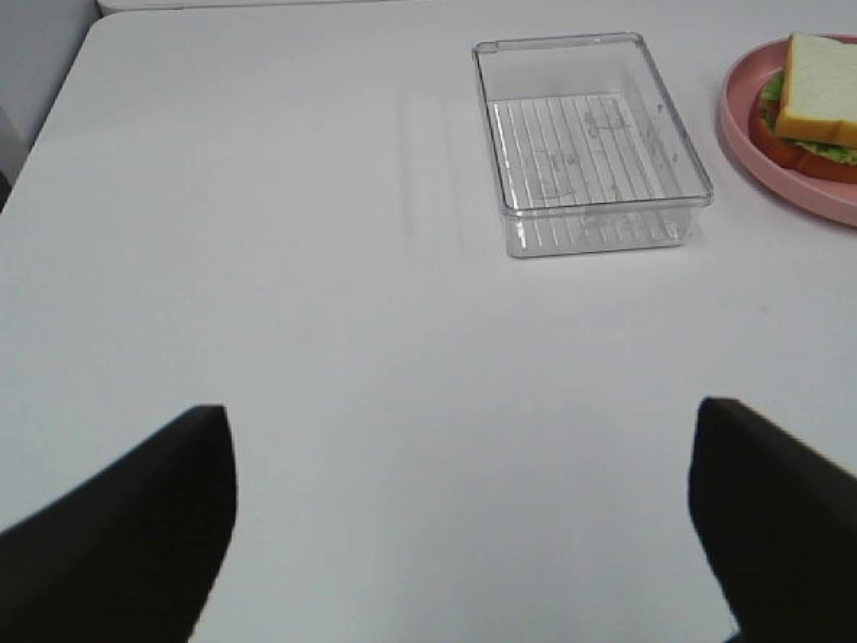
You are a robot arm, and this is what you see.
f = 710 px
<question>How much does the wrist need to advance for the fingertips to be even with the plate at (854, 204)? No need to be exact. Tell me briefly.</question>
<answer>Looks like 0.35 meters.</answer>
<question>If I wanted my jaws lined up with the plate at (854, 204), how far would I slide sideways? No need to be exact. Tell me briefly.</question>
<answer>Looks like 0.26 meters right.</answer>
